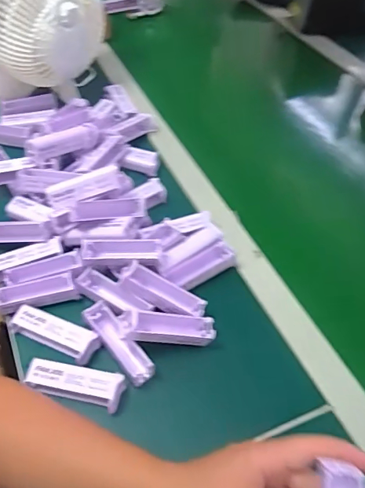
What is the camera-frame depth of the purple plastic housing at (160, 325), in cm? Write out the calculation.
Opposite edges: (118, 319), (215, 330)
True size across the view: about 11.0 cm
Apparent size = sqrt((215 - 118)^2 + (330 - 319)^2) = 98 px
Focal length: about 440 px
Depth = focal length * true size / apparent size = 440 * 11.0 / 98 = 49.4 cm
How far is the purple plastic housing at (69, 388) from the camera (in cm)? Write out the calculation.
Opposite edges: (28, 367), (122, 395)
True size across the view: about 10.7 cm
Apparent size = sqrt((122 - 28)^2 + (395 - 367)^2) = 98 px
Depth = focal length * true size / apparent size = 440 * 10.7 / 98 = 48.0 cm
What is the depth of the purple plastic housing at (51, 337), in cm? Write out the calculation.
Opposite edges: (14, 312), (94, 353)
True size across the view: about 10.5 cm
Apparent size = sqrt((94 - 14)^2 + (353 - 312)^2) = 90 px
Depth = focal length * true size / apparent size = 440 * 10.5 / 90 = 51.3 cm
